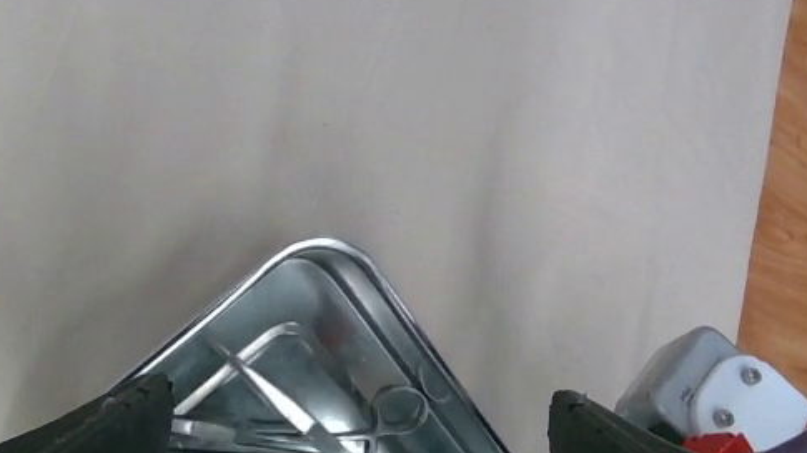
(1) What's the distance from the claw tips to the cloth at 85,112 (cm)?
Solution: 19.6 cm.
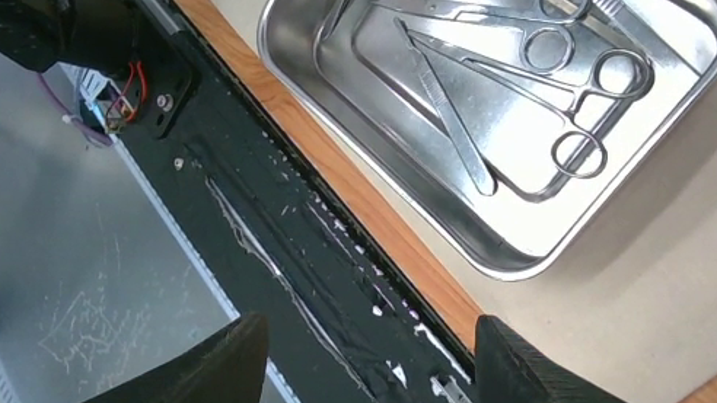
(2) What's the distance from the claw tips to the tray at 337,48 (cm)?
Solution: 28.0 cm.
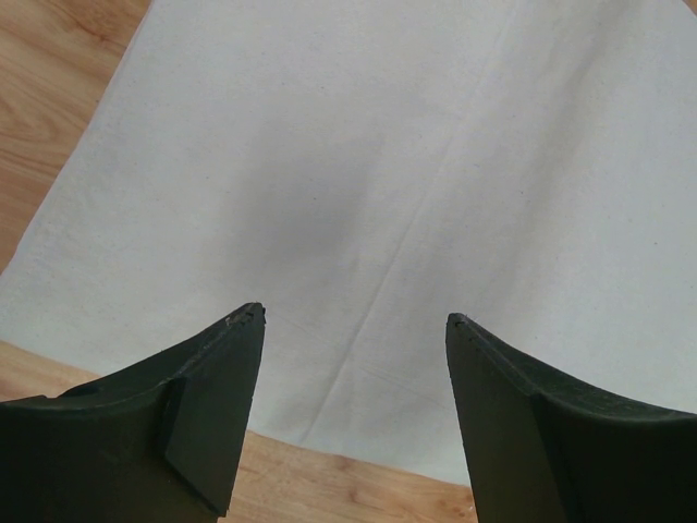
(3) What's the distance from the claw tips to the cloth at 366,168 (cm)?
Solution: 11.4 cm.
